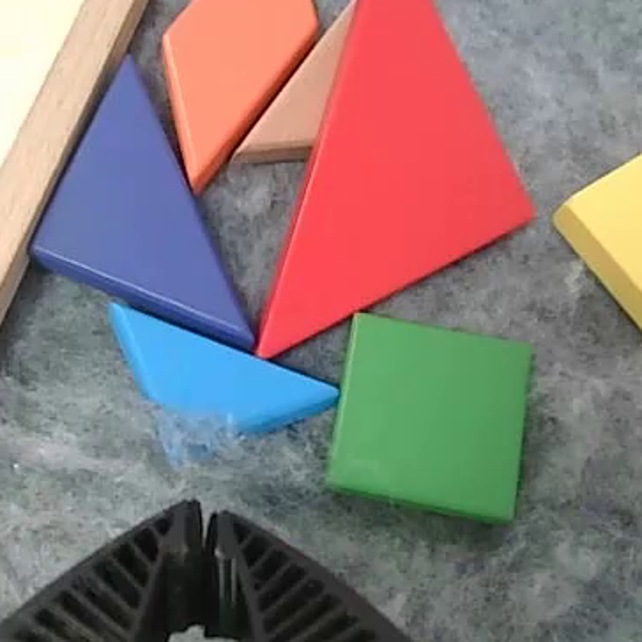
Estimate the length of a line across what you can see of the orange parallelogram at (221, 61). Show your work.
Actual span: about 2.7 cm
Endpoints: (172, 24), (271, 99)
Apparent span = sqrt((271 - 172)^2 + (99 - 24)^2) = 124 px
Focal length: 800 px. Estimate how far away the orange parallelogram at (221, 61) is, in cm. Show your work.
Distance = focal length * actual span / apparent span = 800 * 2.7 / 124 = 17.4 cm
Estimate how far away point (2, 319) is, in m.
0.159
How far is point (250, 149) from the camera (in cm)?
16.6
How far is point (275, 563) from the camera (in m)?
0.118
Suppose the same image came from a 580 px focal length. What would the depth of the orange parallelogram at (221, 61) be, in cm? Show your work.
Distance = focal length * actual span / apparent span = 580 * 2.7 / 124 = 12.6 cm
